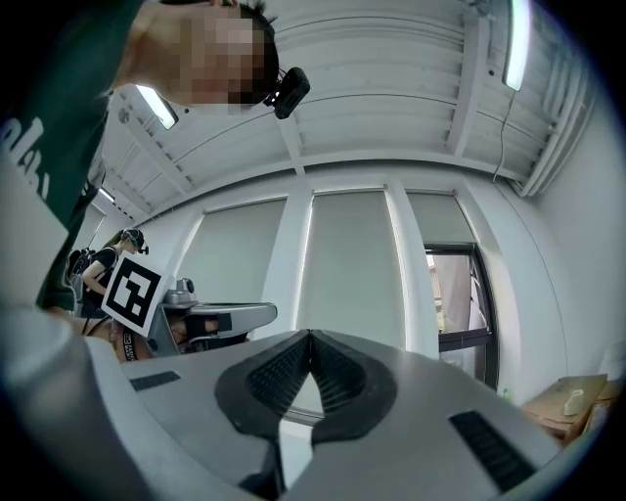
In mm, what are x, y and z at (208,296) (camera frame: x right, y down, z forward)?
(-1000, 430, 1226)

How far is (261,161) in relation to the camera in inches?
57.73

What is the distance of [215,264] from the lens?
54.02 inches

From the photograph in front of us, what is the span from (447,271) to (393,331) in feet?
2.407

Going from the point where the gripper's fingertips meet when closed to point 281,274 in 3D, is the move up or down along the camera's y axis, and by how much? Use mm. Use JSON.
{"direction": "down", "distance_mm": 111}

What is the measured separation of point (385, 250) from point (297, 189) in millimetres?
989

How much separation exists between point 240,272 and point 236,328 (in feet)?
4.168

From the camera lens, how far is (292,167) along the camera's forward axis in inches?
53.81

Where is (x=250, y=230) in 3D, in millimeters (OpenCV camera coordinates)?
(-635, -216, 1450)

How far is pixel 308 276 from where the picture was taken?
1085 millimetres

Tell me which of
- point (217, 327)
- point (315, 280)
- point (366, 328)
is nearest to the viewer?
point (217, 327)

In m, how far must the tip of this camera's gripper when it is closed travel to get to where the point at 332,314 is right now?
0.913

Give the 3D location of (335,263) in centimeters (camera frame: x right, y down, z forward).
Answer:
(17.2, 9.1, 108.1)

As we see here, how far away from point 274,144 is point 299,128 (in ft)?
1.024

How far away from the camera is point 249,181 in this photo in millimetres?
1636

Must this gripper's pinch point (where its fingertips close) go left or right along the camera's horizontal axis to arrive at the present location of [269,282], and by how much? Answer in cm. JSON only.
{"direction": "left", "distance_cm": 30.1}

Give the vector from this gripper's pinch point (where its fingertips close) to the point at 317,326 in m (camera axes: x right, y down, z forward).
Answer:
(0.038, 0.442, 0.810)

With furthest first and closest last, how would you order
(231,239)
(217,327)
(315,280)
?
1. (231,239)
2. (315,280)
3. (217,327)

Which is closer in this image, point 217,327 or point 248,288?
point 217,327

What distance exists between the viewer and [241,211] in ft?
5.365

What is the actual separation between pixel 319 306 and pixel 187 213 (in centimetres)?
233.2

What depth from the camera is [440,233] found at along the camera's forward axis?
3.236 feet

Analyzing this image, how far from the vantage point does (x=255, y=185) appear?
1.575 meters

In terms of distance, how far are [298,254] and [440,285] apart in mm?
1177

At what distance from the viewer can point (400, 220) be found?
96.2 cm

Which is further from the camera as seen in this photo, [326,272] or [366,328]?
[326,272]
